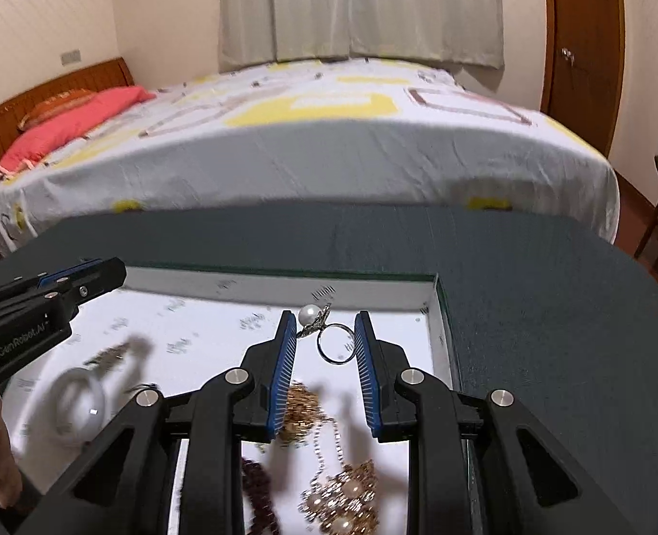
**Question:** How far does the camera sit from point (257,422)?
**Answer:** 6.7 cm

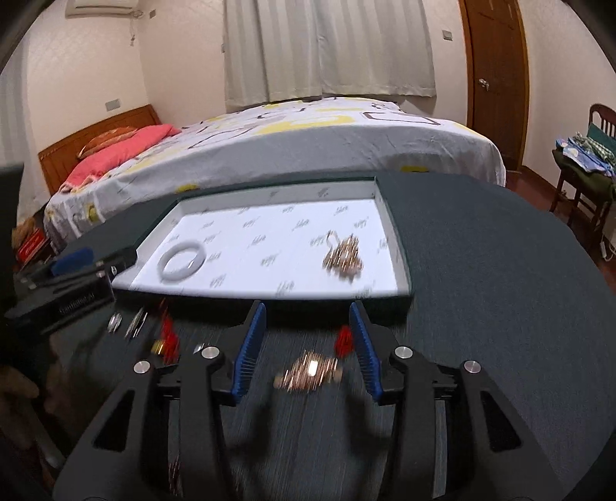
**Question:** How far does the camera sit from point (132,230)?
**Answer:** 40.1 cm

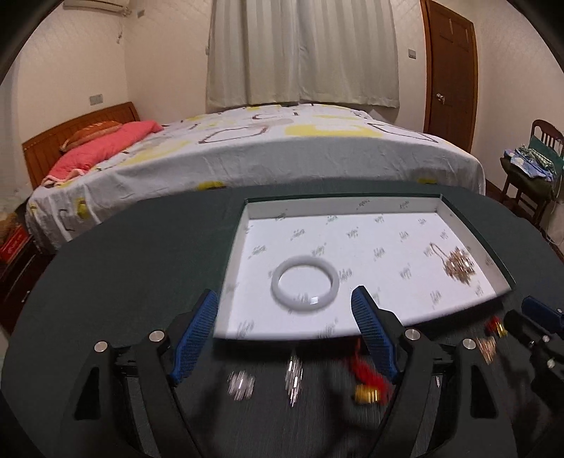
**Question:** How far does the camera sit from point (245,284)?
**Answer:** 22.3 cm

